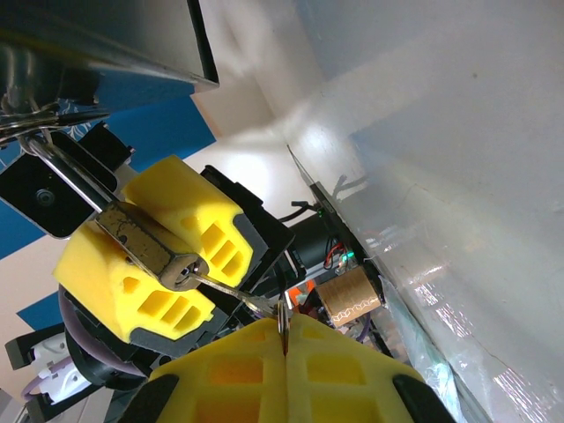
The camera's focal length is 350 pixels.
Seen from the camera, which is farther off, the padlock located at (145,246) or the spot at pixel (444,66)?
Answer: The padlock located at (145,246)
Can you measure the spot at pixel (389,157) to the spot at pixel (420,58)?
Answer: About 52 millimetres
How far does the camera sit from the spot at pixel (251,17)?
Answer: About 274 millimetres
What's the spatial distance between the spot at pixel (251,17) and the padlock located at (145,246)?
Answer: About 248 millimetres
So which is further, the spot at pixel (345,53) or the spot at pixel (409,382)?
Answer: The spot at pixel (345,53)
Distance between the spot at pixel (374,225) and the spot at pixel (345,53) please
Answer: About 129 millimetres
Assess if the spot at pixel (374,225) is at a larger distance from the camera than the spot at pixel (420,58). (Y/N)
Answer: Y
Estimate the real-world distance between the spot at pixel (444,66) and the spot at pixel (409,382).
Answer: About 57 millimetres
